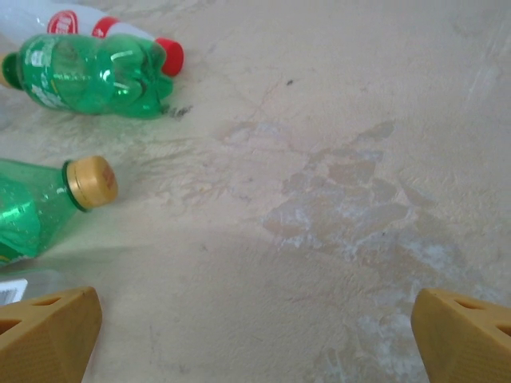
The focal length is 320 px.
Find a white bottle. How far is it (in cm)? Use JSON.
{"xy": [25, 19], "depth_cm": 30.8}
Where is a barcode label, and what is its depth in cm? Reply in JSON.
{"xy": [13, 289], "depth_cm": 13.9}
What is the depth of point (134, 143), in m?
0.247
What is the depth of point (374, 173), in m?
0.195
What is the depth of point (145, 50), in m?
0.230
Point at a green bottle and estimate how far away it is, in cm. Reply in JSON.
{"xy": [85, 75], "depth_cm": 22.8}
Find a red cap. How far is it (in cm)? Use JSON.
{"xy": [174, 61], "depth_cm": 28.2}
